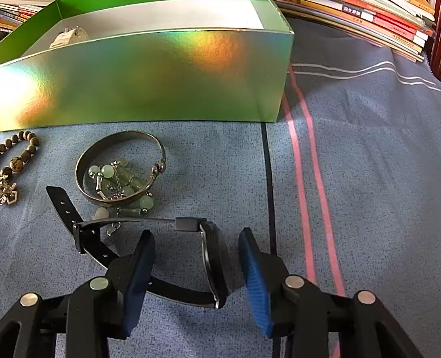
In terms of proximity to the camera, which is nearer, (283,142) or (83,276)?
(83,276)

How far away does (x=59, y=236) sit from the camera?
0.413 feet

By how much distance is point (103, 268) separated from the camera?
0.12 meters

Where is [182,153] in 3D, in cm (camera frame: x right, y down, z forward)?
(-2.5, -1.7, 16.3)

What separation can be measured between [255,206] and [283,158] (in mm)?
41

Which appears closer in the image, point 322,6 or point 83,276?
point 83,276

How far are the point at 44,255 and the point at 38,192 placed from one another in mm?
49

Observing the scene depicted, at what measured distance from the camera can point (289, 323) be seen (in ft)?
0.21

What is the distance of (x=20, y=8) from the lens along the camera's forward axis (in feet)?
0.98

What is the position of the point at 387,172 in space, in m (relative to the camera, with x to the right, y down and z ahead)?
(0.126, -0.004, 0.156)

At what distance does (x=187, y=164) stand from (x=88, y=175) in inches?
2.58

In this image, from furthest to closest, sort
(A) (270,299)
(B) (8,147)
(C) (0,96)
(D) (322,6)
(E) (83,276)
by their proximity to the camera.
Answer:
(D) (322,6) → (B) (8,147) → (C) (0,96) → (E) (83,276) → (A) (270,299)

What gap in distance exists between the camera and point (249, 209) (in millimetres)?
141

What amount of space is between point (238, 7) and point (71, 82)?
9.32 inches

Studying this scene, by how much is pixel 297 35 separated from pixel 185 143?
0.690ft

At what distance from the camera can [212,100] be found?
0.528 ft

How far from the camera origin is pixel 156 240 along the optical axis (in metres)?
0.13

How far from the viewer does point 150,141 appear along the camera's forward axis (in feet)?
0.55

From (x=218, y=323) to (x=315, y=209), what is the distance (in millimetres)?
84

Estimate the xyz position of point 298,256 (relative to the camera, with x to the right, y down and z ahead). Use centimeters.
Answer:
(4.3, 4.2, 12.5)

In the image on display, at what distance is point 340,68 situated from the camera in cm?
22.4

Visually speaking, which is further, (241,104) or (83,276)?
(241,104)

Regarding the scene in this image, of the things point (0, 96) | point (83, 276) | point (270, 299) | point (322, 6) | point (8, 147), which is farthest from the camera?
point (322, 6)
